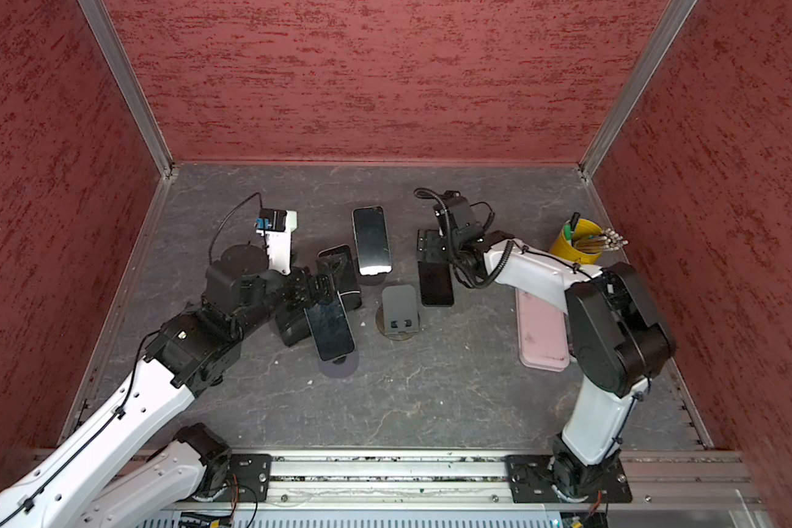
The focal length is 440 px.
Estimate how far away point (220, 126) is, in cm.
116.8
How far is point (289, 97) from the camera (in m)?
1.086
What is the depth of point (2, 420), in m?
0.698
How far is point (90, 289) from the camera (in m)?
0.935
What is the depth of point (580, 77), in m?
1.055
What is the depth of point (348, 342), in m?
0.828
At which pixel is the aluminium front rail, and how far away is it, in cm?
(296, 480), 76.6 cm
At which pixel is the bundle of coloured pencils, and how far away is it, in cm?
(608, 240), 86.4 cm
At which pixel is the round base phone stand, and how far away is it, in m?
(342, 366), 0.879 m
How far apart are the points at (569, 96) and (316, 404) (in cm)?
92.1
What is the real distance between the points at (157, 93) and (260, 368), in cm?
70.2
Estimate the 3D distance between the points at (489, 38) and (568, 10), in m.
0.163
